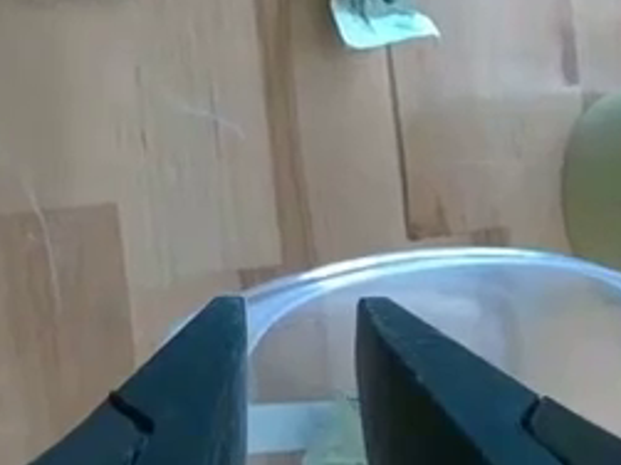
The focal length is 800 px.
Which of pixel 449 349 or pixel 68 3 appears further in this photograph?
pixel 68 3

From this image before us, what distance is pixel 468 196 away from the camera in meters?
0.251

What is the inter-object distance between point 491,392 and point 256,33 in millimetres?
147

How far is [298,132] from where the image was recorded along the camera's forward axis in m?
0.214

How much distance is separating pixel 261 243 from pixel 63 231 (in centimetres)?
5.2

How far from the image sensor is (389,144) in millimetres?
233

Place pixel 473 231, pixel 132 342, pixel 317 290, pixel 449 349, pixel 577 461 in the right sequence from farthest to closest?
pixel 473 231 > pixel 132 342 > pixel 317 290 > pixel 449 349 > pixel 577 461

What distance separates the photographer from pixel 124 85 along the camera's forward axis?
185 mm

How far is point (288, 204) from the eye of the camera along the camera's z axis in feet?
0.695

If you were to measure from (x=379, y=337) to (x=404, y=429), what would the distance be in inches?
0.45

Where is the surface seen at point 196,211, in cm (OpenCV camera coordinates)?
(-2.8, -0.5, 19.6)

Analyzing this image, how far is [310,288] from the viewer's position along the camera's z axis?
0.162 meters

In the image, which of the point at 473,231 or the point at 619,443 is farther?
the point at 473,231

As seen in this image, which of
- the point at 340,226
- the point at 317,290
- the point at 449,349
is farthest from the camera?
the point at 340,226

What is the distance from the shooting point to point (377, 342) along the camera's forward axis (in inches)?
3.84

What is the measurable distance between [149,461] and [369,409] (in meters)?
0.044

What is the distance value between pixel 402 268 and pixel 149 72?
7.5 cm

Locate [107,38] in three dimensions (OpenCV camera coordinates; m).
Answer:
(-0.047, -0.045, 0.183)

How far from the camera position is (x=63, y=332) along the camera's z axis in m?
0.176

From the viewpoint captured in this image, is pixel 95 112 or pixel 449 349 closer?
pixel 449 349

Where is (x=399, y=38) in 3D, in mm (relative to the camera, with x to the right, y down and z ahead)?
(23, -52, 216)

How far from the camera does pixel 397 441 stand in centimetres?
9.2

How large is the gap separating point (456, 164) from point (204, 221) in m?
0.088
